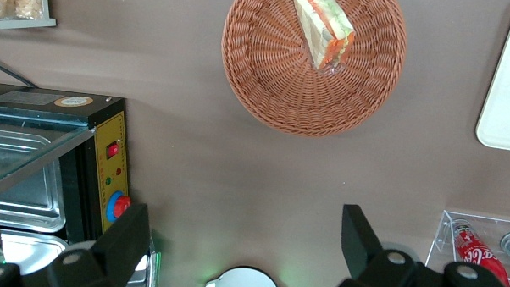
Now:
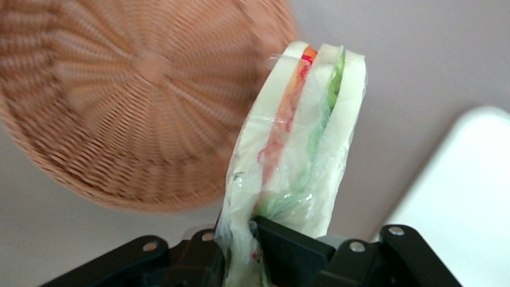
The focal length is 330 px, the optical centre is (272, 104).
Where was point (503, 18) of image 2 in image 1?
out of view
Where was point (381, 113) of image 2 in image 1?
[461, 22]
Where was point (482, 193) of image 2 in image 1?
out of view
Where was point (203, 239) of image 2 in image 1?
on the gripper
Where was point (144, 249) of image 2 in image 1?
on the gripper
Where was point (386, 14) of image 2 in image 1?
out of view
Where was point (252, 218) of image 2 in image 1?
on the gripper
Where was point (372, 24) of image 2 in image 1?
out of view
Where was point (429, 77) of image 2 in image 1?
out of view
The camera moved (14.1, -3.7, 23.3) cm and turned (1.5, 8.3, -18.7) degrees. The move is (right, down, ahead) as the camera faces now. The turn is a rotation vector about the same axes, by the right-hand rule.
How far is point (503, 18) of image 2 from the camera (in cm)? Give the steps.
Same point in image 1: out of view, so can't triangulate
Depth ~ 32.9 cm
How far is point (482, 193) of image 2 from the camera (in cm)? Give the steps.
Same point in image 1: out of view, so can't triangulate
Depth ~ 37.3 cm
